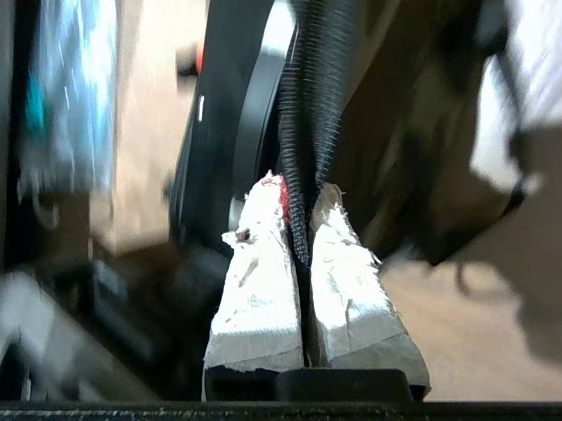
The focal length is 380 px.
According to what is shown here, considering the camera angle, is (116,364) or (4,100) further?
(4,100)

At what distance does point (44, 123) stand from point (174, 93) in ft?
0.823

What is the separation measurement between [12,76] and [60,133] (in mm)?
109

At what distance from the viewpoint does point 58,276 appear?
40.1 cm

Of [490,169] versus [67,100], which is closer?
[490,169]

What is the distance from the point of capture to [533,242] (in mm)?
387

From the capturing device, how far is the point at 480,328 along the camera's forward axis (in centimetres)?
43.1

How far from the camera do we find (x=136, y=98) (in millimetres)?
598

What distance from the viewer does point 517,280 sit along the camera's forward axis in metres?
0.401

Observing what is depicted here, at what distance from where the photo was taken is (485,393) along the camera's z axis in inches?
17.63

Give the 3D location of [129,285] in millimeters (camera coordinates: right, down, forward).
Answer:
(-181, 90, 441)

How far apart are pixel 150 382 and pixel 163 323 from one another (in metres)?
0.072

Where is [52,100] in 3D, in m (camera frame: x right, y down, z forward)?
(-0.377, -0.181, 0.601)

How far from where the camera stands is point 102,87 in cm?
57.8

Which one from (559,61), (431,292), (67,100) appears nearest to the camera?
(559,61)

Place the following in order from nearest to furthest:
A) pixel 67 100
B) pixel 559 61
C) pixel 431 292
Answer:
pixel 559 61
pixel 431 292
pixel 67 100

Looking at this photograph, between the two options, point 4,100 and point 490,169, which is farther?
point 4,100

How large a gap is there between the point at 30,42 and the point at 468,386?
0.760m

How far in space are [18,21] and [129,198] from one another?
0.308 meters

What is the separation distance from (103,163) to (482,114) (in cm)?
55.7

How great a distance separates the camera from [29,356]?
43.6cm

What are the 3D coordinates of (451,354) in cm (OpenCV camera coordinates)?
(20.1, 17.1, 45.6)

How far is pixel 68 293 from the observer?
0.387 m
